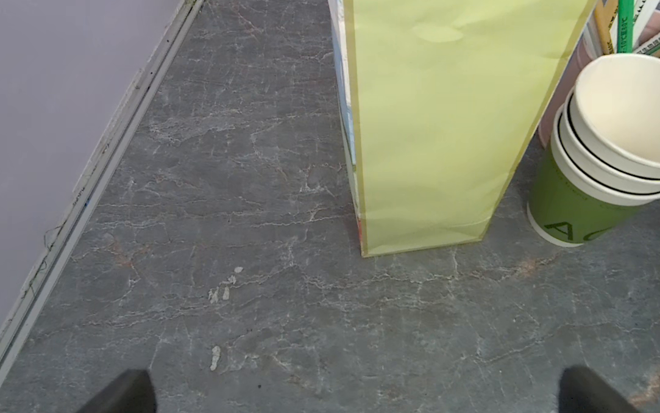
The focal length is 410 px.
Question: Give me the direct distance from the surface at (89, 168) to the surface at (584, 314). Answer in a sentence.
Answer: I get 53.3 cm.

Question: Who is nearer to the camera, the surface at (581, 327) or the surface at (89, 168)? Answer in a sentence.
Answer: It's the surface at (581, 327).

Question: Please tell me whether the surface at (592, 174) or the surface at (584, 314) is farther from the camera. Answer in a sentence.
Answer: The surface at (584, 314) is further away.

